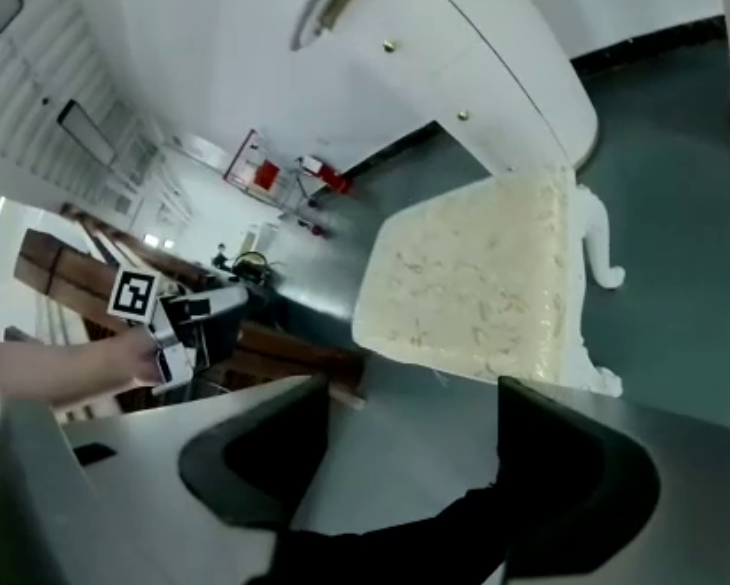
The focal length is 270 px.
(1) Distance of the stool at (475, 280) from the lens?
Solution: Roughly 28.4 centimetres.
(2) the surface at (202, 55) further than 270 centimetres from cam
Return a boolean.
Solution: false
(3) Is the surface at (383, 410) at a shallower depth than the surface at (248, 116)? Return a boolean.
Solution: true
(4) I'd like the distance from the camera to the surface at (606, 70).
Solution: Estimated at 47.6 centimetres.
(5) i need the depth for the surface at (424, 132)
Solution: Roughly 130.8 centimetres from the viewpoint.
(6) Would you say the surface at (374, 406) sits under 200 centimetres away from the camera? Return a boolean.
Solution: true
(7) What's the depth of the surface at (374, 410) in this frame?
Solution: Its depth is about 116.3 centimetres.
